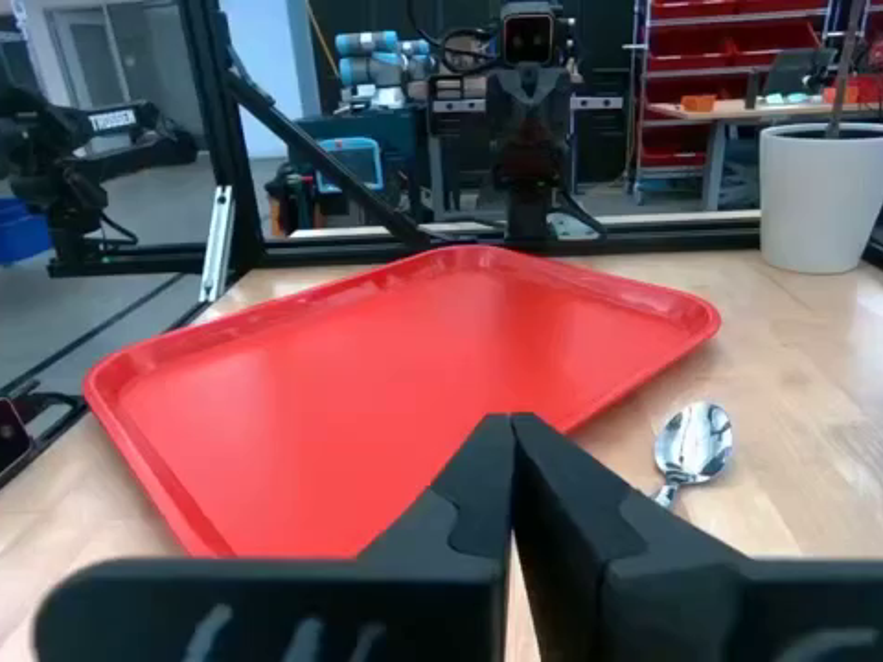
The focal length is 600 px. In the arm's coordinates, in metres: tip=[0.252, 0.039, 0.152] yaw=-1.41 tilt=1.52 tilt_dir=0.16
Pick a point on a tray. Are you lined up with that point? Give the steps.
Tray: pixel (291, 412)
Where the gripper would land if it went straight down: below the picture
Offset right in the picture: about -0.133 m
Offset up in the picture: about 0.277 m
Picture right, in the arm's axes = (cos(yaw), sin(yaw)) = (cos(-1.41), sin(-1.41)) = (0.160, -0.987)
Picture up, in the arm's axes = (-sin(yaw), cos(yaw)) = (0.987, 0.160)
Move = offset right * picture right + offset up * picture up = -0.133 * (0.160, -0.987) + 0.277 * (0.987, 0.160) = (0.252, 0.176) m
Goal = tip + move = (0.252, 0.039) + (0.252, 0.176) = (0.504, 0.215) m
Length of the move = sqrt(0.252^2 + 0.176^2) = 0.307 m
Lined up (within 0.02 m)? 0.307 >= 0.02, so no
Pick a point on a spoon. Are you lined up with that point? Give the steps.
Spoon: pixel (692, 447)
Where the gripper would land if it went straight down: below the picture
Offset right in the picture: about 0.121 m
Offset up in the picture: about 0.198 m
Picture right, in the arm's axes = (cos(yaw), sin(yaw)) = (cos(-1.41), sin(-1.41)) = (0.160, -0.987)
Picture up, in the arm's axes = (-sin(yaw), cos(yaw)) = (0.987, 0.160)
Move = offset right * picture right + offset up * picture up = 0.121 * (0.160, -0.987) + 0.198 * (0.987, 0.160) = (0.215, -0.088) m
Goal = tip + move = (0.252, 0.039) + (0.215, -0.088) = (0.467, -0.049) m
Length of the move = sqrt(0.215^2 + (-0.088)^2) = 0.232 m
Lined up (within 0.02 m)? 0.232 >= 0.02, so no
